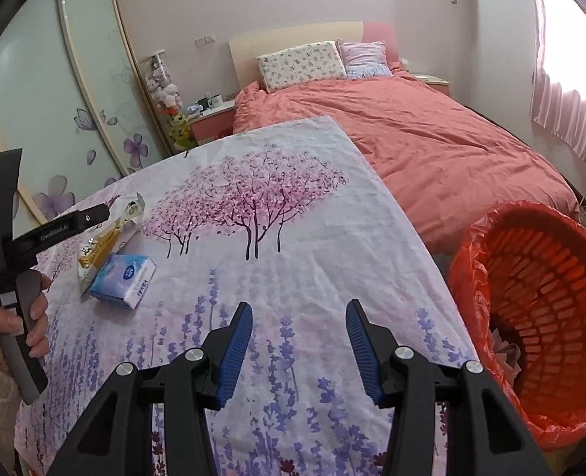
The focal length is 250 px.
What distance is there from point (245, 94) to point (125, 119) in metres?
0.969

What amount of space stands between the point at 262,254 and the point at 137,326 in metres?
0.132

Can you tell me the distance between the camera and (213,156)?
1.210 feet

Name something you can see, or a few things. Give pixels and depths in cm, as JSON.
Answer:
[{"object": "blue tissue pack", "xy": [124, 280], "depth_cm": 18.6}]

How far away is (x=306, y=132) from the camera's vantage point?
0.364 m

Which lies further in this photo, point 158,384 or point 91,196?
point 91,196

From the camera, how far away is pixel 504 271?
9.80 inches

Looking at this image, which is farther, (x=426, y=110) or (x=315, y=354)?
(x=426, y=110)

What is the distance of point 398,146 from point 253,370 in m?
0.876

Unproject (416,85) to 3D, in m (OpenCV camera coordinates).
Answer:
(0.898, -1.145, 1.395)

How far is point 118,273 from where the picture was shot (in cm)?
19.3

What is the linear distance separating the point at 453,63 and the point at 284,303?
10.230ft

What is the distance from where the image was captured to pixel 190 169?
0.355 meters

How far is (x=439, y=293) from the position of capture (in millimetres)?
145

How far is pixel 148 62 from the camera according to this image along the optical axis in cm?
142.7

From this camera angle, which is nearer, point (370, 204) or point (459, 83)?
point (370, 204)

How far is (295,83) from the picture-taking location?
5.368ft

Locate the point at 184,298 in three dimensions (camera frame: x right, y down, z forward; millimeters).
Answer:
(-91, 50, 187)
